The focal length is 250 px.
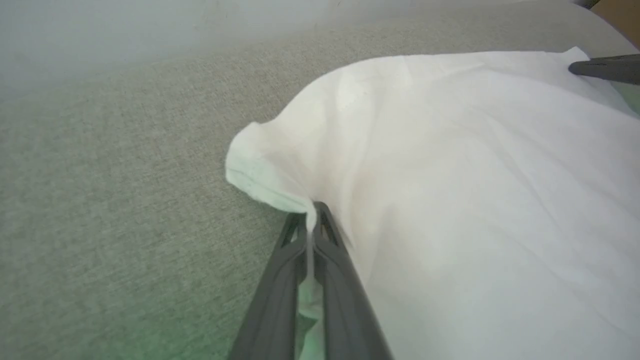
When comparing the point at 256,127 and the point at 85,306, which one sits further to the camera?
the point at 256,127

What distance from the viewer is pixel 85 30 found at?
0.20 metres

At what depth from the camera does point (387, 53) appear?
192mm

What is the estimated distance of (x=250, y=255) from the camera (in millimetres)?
103

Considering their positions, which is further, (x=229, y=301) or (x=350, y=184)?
(x=350, y=184)

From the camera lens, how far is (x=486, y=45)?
234 mm

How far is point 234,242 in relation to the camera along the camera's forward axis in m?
0.10

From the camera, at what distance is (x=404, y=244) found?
11.1 centimetres

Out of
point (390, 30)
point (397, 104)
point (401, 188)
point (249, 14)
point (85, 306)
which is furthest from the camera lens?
point (249, 14)

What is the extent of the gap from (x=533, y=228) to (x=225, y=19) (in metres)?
0.30

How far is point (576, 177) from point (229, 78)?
219 mm

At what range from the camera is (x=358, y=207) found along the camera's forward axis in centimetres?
11.9

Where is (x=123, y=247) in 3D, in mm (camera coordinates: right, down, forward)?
(-77, 29, 96)

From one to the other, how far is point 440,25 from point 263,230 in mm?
259

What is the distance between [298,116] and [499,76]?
0.540 ft

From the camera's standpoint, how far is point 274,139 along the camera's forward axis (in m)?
0.13

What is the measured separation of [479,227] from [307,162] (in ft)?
0.30

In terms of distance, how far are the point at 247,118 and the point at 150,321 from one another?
3.90 inches

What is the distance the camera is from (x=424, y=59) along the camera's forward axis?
0.19 metres

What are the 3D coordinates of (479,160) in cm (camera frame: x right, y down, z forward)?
(9.3, -0.9, 14.1)

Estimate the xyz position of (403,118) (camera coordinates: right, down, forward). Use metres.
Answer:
(0.053, -0.035, 0.153)

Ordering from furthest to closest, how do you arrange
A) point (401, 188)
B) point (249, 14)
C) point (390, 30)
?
1. point (249, 14)
2. point (390, 30)
3. point (401, 188)

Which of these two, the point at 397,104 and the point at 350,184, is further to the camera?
the point at 397,104
